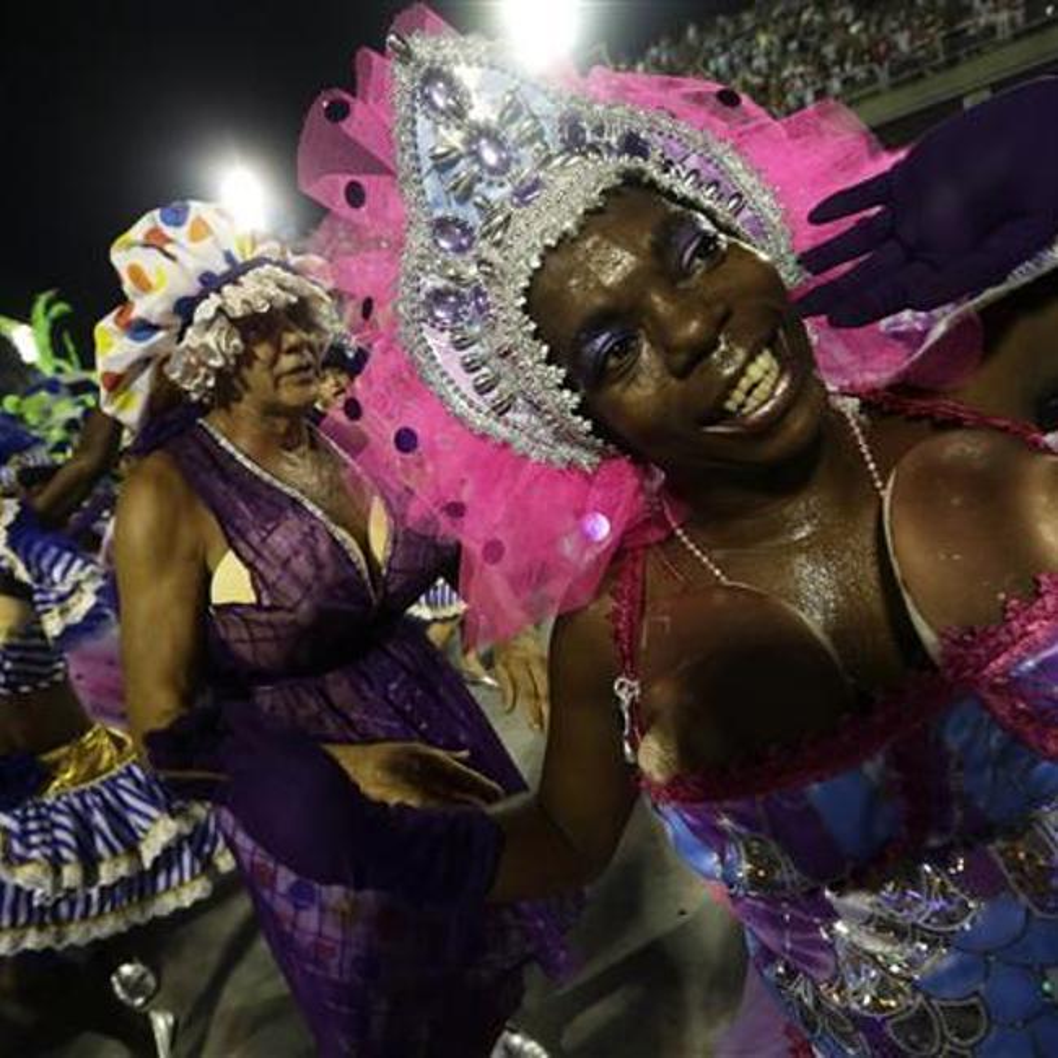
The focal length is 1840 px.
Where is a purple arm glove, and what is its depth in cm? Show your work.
Pixel: (326, 809)
Opposite edges: (150, 734), (489, 884)
Apparent size = √((489 − 150)² + (884 − 734)²) = 371 px
Actual size ≈ 31.0 cm
Depth = focal length × actual size / apparent size = 1840 × 31.0 / 371 = 153.7 cm
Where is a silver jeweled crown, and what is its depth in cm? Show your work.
Pixel: (520, 210)
Opposite edges: (487, 435), (555, 90)
Apparent size = √((555 − 487)² + (435 − 90)²) = 352 px
Actual size ≈ 29.1 cm
Depth = focal length × actual size / apparent size = 1840 × 29.1 / 352 = 152.1 cm
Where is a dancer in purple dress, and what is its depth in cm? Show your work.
Pixel: (300, 627)
Opposite edges: (157, 210), (443, 1050)
Apparent size = √((443 − 157)² + (1050 − 210)²) = 887 px
Actual size ≈ 107.8 cm
Depth = focal length × actual size / apparent size = 1840 × 107.8 / 887 = 223.6 cm
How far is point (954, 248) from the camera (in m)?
1.403
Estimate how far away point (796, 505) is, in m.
1.442
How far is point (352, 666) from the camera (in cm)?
227.3
